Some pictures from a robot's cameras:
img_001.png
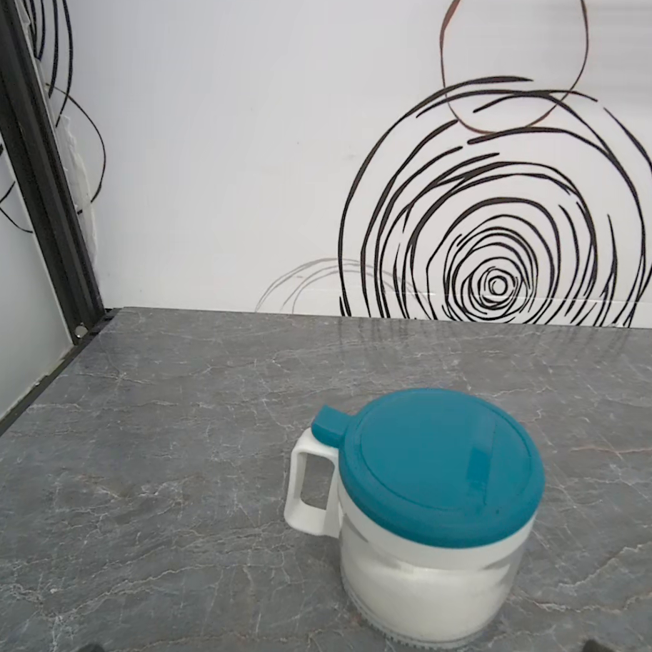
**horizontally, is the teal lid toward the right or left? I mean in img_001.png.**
right

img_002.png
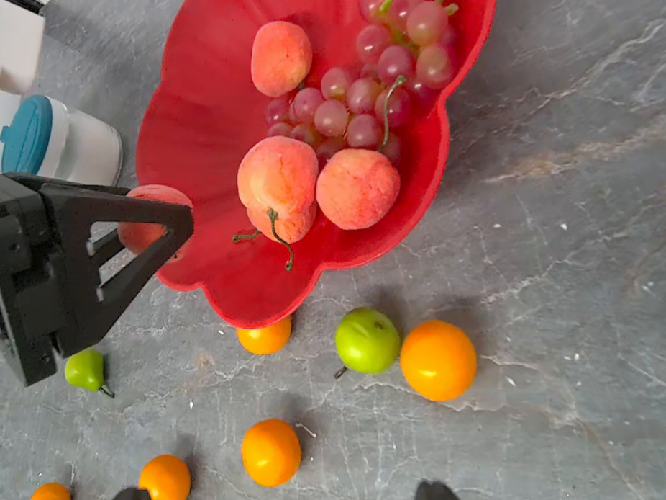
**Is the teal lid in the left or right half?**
left

